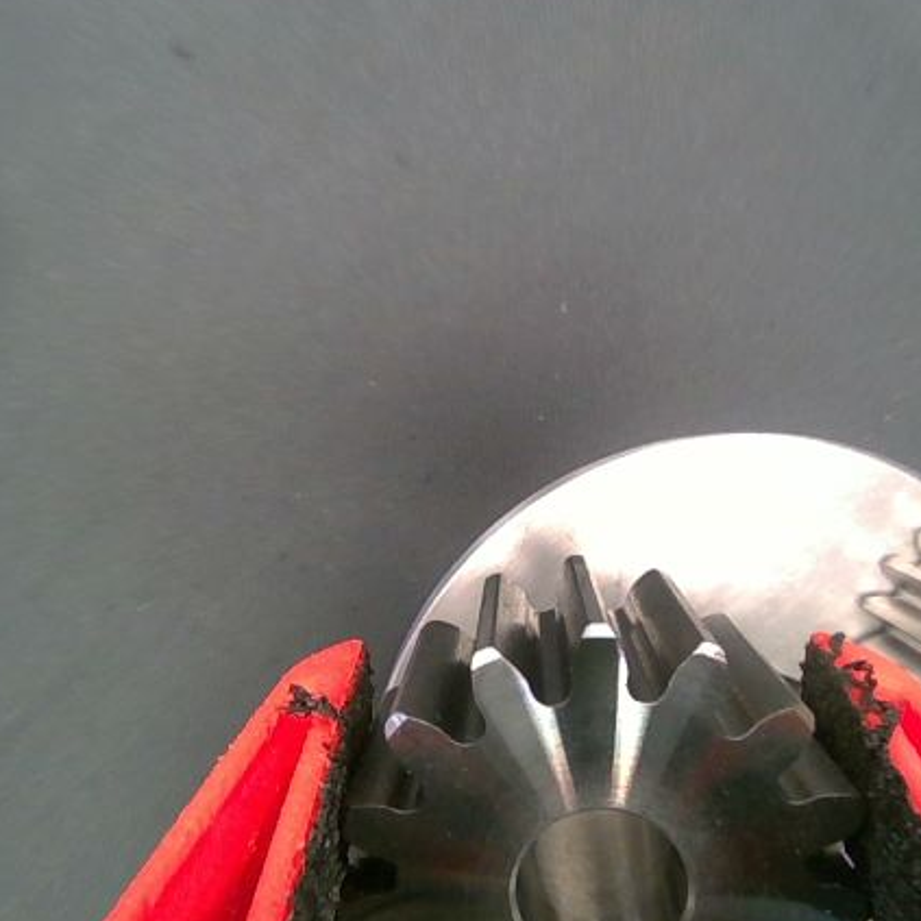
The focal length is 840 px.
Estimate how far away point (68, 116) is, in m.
0.138
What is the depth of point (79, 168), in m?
0.139
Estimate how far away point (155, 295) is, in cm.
14.2
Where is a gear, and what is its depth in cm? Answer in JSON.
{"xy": [597, 793], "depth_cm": 7.6}
